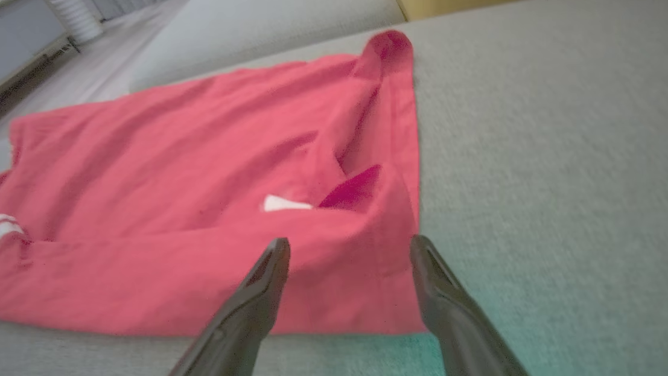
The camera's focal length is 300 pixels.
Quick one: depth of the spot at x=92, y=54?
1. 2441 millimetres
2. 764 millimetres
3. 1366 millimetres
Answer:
1
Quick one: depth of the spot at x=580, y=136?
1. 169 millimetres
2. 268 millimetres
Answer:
1
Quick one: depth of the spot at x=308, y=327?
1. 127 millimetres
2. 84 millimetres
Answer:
1
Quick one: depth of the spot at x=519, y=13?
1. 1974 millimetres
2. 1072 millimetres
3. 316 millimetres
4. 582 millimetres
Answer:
3
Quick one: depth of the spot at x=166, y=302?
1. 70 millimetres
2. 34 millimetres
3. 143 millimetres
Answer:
3
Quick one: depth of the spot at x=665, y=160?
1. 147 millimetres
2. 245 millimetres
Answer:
1
